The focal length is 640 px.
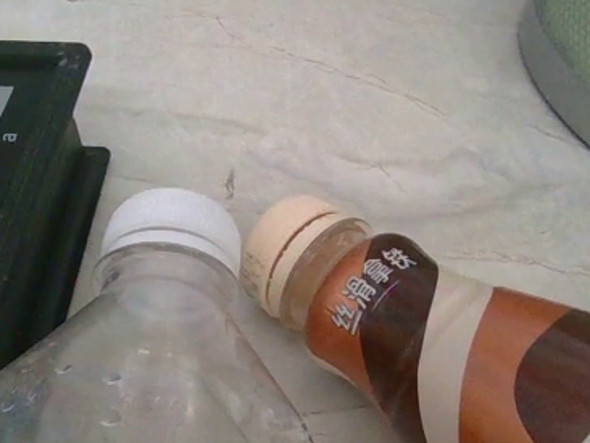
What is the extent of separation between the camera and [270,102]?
0.782 ft

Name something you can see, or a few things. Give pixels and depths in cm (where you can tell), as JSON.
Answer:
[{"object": "brown coffee bottle", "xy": [477, 369], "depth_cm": 11.9}, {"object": "clear water bottle", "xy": [147, 434]}]

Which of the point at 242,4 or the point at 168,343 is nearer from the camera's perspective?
the point at 168,343

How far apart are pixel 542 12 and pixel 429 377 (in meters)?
0.17

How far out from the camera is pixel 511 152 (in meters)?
0.23

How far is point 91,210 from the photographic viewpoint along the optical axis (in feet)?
0.62

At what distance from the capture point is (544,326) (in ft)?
0.39

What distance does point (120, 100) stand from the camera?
23.4 centimetres

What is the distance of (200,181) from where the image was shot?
20.8cm

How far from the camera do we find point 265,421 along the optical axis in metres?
0.10

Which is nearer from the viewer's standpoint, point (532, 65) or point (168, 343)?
point (168, 343)

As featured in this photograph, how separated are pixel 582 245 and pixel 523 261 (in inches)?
0.82

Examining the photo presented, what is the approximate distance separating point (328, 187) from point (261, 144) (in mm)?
30

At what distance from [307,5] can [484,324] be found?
0.658 feet

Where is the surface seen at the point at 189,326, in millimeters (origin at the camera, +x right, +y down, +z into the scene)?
(-18, 18, 107)

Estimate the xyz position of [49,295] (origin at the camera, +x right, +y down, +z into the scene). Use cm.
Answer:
(-6.4, 1.9, 15.8)

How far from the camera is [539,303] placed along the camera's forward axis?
4.95 inches

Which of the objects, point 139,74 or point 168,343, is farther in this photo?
point 139,74
